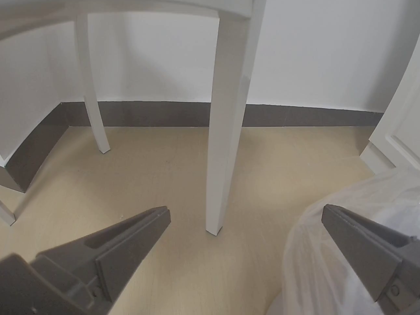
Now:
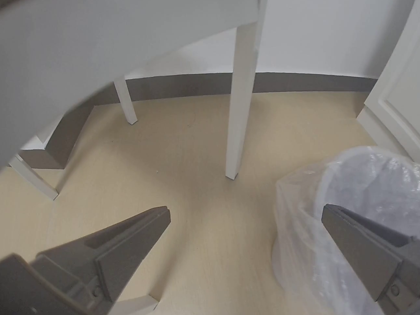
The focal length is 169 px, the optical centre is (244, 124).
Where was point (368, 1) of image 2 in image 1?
[370, 30]
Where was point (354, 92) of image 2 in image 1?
[356, 128]
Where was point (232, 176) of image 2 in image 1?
[214, 231]
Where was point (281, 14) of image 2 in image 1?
[280, 40]
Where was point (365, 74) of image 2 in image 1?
[368, 108]
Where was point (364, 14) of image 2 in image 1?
[366, 43]
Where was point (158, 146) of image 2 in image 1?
[127, 184]
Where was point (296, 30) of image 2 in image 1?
[295, 58]
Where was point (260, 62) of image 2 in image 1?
[251, 92]
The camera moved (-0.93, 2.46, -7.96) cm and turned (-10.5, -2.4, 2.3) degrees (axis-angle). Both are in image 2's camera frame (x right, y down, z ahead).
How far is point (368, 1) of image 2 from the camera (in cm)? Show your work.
Match in image 1: (370, 30)
Lens distortion: too large to triangulate
Estimated depth ≈ 48.8 cm
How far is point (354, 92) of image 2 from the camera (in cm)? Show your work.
Match in image 1: (356, 128)
Lens distortion: too large to triangulate
Estimated depth ≈ 82.5 cm
